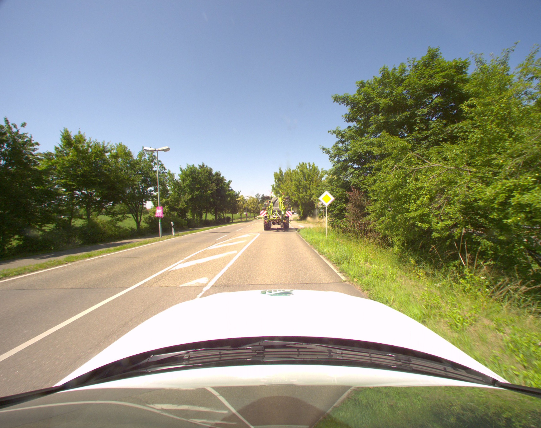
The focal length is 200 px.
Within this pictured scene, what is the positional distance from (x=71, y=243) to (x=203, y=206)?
24794 mm

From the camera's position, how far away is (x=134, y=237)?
60.2 feet

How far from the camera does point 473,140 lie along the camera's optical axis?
4016 mm

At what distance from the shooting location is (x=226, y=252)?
8237 mm

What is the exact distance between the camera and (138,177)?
20.4 metres

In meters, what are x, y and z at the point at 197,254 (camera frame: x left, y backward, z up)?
(2.98, -7.87, -1.59)

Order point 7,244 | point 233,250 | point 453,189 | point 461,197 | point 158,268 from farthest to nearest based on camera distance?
point 7,244
point 233,250
point 158,268
point 453,189
point 461,197

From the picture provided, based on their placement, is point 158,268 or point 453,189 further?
point 158,268

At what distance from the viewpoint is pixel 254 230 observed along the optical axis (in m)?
18.7

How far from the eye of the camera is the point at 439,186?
5.03 metres

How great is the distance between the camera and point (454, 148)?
4746 millimetres

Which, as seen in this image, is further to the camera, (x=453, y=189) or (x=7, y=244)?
(x=7, y=244)

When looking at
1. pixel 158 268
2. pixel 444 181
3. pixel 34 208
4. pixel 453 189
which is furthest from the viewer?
pixel 34 208

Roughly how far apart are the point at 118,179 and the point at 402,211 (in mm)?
20699

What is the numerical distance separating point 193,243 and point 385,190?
957 centimetres

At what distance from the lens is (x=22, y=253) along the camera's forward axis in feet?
34.3

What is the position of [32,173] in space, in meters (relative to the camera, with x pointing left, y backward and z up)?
(12.71, -10.65, 2.05)

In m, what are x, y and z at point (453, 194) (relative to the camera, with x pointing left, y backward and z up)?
(-3.56, -4.01, 0.36)

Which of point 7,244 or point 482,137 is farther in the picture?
point 7,244

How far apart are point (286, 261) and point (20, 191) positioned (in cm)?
1483

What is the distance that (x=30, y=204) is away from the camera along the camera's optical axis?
1093 centimetres

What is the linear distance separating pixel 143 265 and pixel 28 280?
2.41 meters

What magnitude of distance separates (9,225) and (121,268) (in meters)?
9.78
